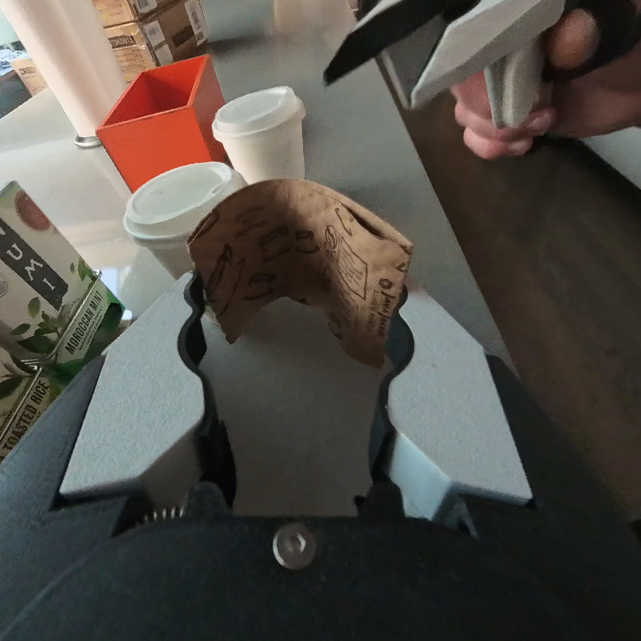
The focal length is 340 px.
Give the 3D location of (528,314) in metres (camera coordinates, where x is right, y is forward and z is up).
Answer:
(0.877, 1.518, 0.027)

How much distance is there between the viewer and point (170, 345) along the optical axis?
8.9cm

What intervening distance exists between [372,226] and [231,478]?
18.5 cm

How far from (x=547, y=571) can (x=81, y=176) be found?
29.36 inches

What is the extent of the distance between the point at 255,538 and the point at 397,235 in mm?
88

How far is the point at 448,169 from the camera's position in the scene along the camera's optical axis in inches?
90.16

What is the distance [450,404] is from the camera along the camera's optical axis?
0.078 metres

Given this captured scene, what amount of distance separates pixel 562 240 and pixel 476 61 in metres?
1.995

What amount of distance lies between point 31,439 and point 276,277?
10.4 cm

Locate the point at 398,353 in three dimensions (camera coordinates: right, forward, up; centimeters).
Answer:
(2.3, 10.3, -1.0)

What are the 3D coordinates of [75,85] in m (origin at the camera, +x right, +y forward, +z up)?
(-0.452, 0.583, 0.432)

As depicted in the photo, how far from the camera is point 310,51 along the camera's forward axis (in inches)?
32.33

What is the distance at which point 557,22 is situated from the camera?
0.472 feet

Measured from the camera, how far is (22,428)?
0.207 metres

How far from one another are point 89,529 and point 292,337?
0.231m

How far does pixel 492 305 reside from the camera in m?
1.569

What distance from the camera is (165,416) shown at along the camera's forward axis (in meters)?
0.071

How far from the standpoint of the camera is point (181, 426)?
0.069m
